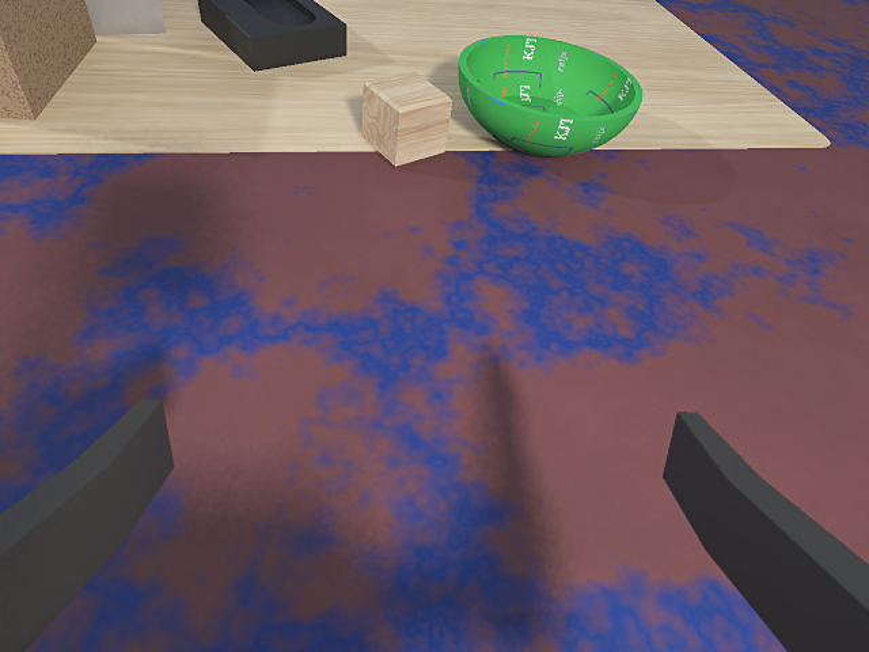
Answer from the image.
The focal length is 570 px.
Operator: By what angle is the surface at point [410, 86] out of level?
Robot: about 0°
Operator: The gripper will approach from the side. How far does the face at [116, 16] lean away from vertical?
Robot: about 0°
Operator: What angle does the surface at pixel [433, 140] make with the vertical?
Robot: about 0°
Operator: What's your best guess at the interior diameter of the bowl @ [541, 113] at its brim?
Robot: about 86 mm
